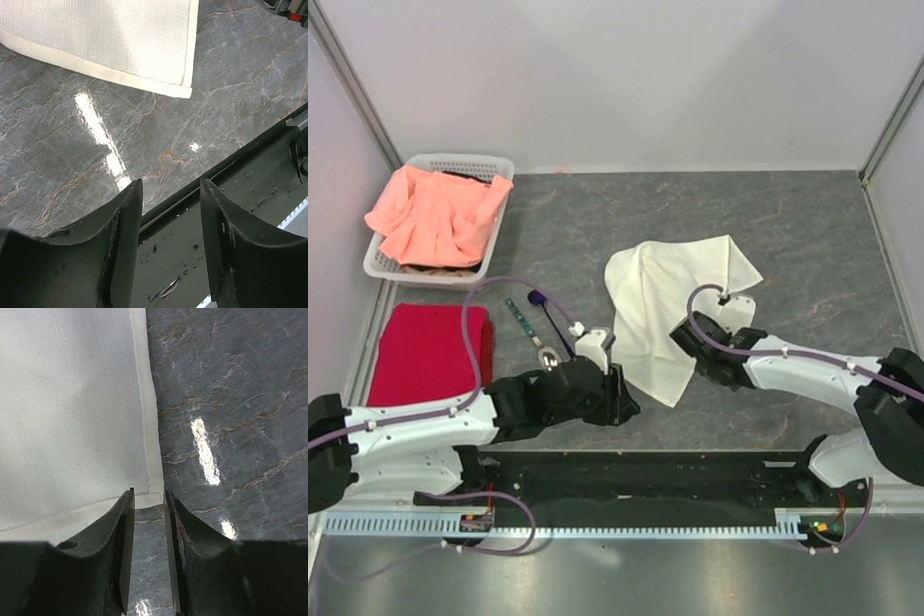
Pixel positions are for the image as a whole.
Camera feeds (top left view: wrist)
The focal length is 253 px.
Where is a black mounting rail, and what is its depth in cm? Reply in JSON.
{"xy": [265, 154], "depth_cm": 31.3}
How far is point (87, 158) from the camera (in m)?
0.20
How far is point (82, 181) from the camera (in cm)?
19.7
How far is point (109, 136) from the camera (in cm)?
20.3
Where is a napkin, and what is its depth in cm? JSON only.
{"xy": [112, 38], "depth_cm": 19.3}
